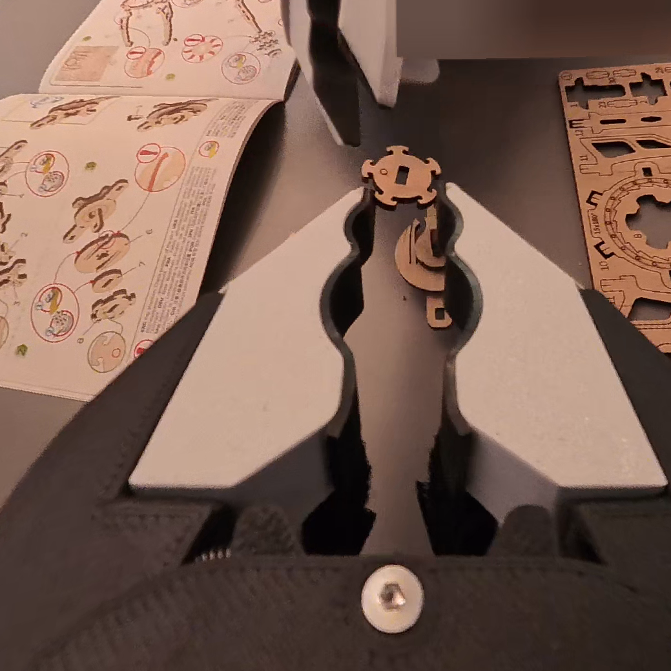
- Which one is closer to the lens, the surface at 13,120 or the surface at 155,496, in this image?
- The surface at 155,496.
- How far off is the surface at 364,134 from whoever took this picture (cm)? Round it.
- 22 centimeters.
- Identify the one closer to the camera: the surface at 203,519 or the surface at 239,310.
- The surface at 203,519.
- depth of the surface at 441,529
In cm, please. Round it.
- 16 centimeters.
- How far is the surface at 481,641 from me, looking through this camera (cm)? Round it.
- 5 centimeters.
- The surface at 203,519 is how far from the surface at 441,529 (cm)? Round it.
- 11 centimeters.
